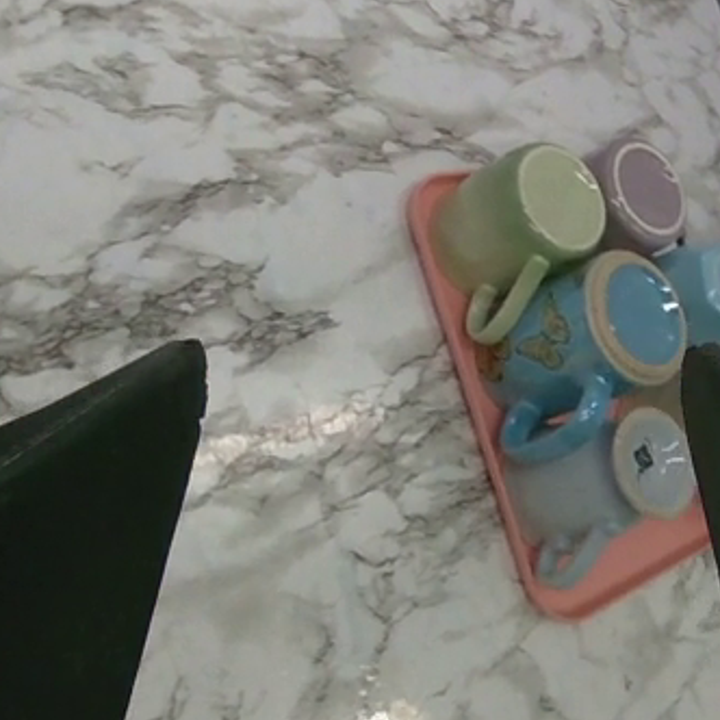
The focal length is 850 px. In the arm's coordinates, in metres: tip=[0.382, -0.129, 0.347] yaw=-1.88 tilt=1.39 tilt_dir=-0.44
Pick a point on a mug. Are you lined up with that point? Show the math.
Mug: at (525, 215)
Spot straight below the gripper: (59, 559)
Gap right in the picture ≈ 0.203 m
Gap up in the picture ≈ 0.202 m
Picture right, in the arm's axes = (cos(yaw), sin(yaw)) = (cos(-1.88), sin(-1.88)) = (-0.304, -0.953)
Picture up, in the arm's axes = (-sin(yaw), cos(yaw)) = (0.953, -0.304)
Move = gap right · picture right + gap up · picture up = 0.203 · (-0.304, -0.953) + 0.202 · (0.953, -0.304) = (0.131, -0.255) m
New position = tip + move = (0.382, -0.129) + (0.131, -0.255) = (0.513, -0.384) m
Distance to move = √(0.131² + (-0.255)²) = 0.287 m
Lined up (within 0.02 m)? 0.287 ≥ 0.02, so no
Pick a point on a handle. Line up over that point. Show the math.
Handle: at (554, 551)
Spot straight below the gripper: (59, 559)
Gap right in the picture ≈ 0.274 m
Gap up in the picture ≈ 0.022 m
Picture right, in the arm's axes = (cos(yaw), sin(yaw)) = (cos(-1.88), sin(-1.88)) = (-0.304, -0.953)
Picture up, in the arm's axes = (-sin(yaw), cos(yaw)) = (0.953, -0.304)
Move = gap right · picture right + gap up · picture up = 0.274 · (-0.304, -0.953) + 0.022 · (0.953, -0.304) = (-0.062, -0.268) m
New position = tip + move = (0.382, -0.129) + (-0.062, -0.268) = (0.320, -0.397) m
Distance to move = √((-0.062)² + (-0.268)²) = 0.275 m
Already lined up (within 0.02 m)? 0.275 ≥ 0.02, so no
